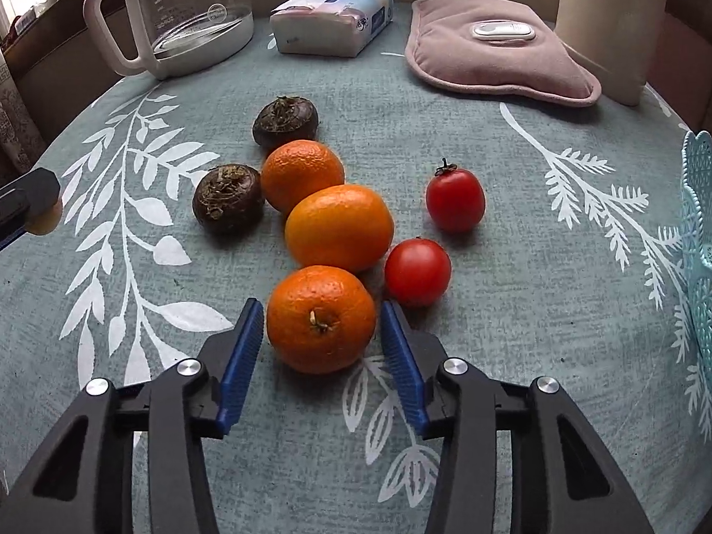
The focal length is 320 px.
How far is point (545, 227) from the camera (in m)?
0.133
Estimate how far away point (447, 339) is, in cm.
11.4
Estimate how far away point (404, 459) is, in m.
0.090
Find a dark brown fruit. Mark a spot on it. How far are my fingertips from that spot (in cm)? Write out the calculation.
Where the fingertips would meet: pixel (322, 315), depth ≈ 12.9 cm
Dark brown fruit: pixel (286, 120), depth ≈ 18.8 cm
Forward = object depth - fingertip depth = 18.8 - 12.9 = 5.9 cm
Right of the fingertips ≈ -2.1 cm
Down from the fingertips ≈ -10.2 cm
Distance = √(forward² + right² + down²) = √(5.9² + (-2.1)² + (-10.2)²) = 12.0 cm
